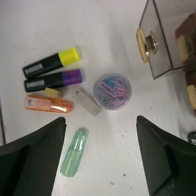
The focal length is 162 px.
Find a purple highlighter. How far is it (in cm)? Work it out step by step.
Pixel: (53, 80)
Edges: (25, 87), (81, 75)
Span in the image = √((81 − 25)² + (87 − 75)²) = 57 px
Real span ≈ 10.5 cm
Distance = focal length × real span / span in the image = 162 × 10.5 / 57 = 29.8 cm
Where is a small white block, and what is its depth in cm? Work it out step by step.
Pixel: (88, 102)
Edges: (75, 92), (97, 113)
Span in the image = √((97 − 75)² + (113 − 92)²) = 30 px
Real span ≈ 5.4 cm
Distance = focal length × real span / span in the image = 162 × 5.4 / 30 = 29.2 cm
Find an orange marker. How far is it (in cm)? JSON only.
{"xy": [49, 104], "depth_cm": 28.5}
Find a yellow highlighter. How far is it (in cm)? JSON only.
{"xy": [53, 63], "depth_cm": 28.6}
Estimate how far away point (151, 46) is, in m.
0.178
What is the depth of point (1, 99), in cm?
30.0
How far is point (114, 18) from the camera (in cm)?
30.1
